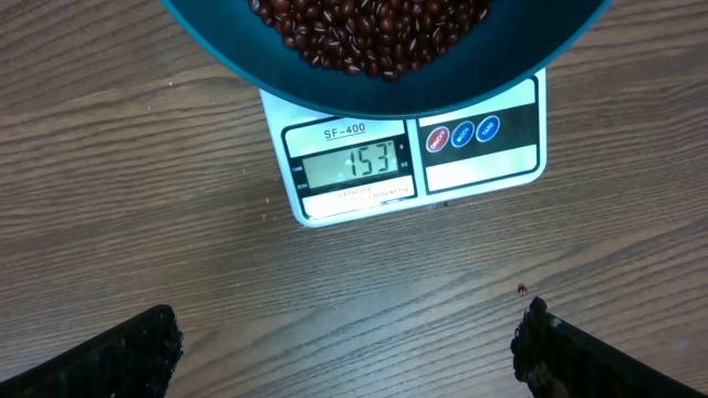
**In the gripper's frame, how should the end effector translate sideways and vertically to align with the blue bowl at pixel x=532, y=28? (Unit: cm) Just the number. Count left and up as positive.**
[-6.8, 7.1]

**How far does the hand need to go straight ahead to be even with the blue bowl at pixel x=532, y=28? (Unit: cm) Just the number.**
8.1

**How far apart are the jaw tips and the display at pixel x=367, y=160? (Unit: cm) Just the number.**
12.3

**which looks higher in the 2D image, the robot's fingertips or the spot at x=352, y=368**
the robot's fingertips

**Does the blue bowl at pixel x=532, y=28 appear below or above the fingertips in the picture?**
above

